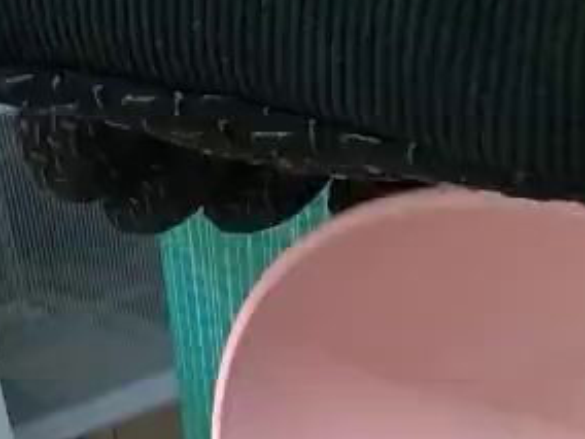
Kindly provide the distance between the spot at pixel (394,167) and the spot at pixel (548,260). (in meters) Answer: 0.058 m.
0.03 m — is the spot at pixel (394,167) closer than that to the camera? Answer: No.
For the log: distance between the spot at pixel (157,211) and the spot at pixel (231,423), in meters? Answer: 0.043 m.
How far is the spot at pixel (382,165) from the spot at pixel (499,297), in meters? Answer: 0.065 m.
